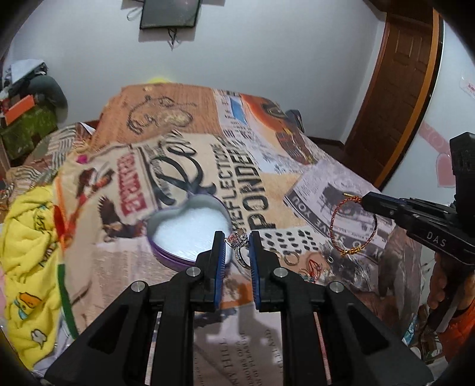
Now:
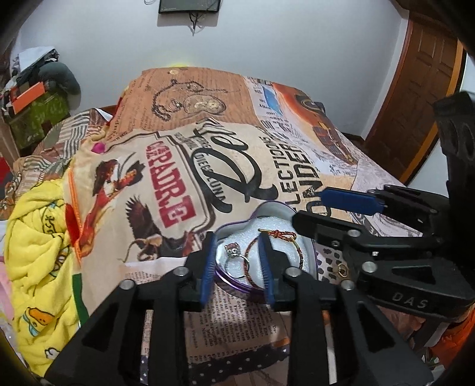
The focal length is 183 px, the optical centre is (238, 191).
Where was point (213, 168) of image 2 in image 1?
[164, 172]
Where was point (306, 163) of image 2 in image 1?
[249, 164]
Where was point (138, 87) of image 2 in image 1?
[116, 104]
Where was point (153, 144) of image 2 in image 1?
[124, 155]
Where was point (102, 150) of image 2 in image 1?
[85, 161]
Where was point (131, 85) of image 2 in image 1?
[111, 102]
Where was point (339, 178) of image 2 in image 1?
[282, 176]
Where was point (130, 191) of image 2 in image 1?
[102, 192]
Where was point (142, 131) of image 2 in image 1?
[117, 144]
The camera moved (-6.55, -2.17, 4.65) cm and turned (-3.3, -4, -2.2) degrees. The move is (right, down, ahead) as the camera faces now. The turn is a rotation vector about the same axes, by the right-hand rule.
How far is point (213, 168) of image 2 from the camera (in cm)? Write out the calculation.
Match in image 1: (164, 172)
Lens distortion: too large to triangulate
Estimated depth ≈ 23.2 cm
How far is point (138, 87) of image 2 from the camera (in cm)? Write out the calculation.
Match in image 1: (116, 104)
Lens distortion: too large to triangulate
Estimated depth ≈ 43.1 cm
